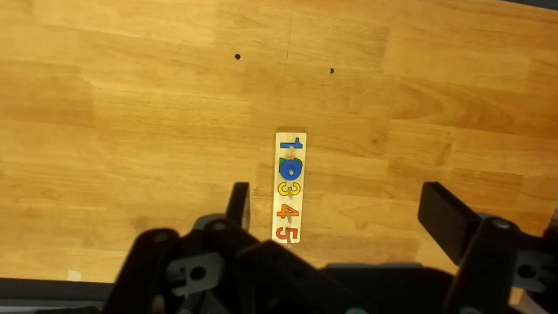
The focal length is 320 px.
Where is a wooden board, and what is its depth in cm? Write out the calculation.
Location: (297, 200)
Endpoints: (273, 187), (303, 188)
Apparent span = √((303 − 273)² + (188 − 187)²) = 30 px
True span ≈ 5.4 cm
Depth = focal length × true span ÷ apparent span = 320 × 5.4 ÷ 30 = 57.6 cm
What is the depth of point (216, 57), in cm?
52.6
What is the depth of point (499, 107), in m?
0.589
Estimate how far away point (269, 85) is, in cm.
54.4
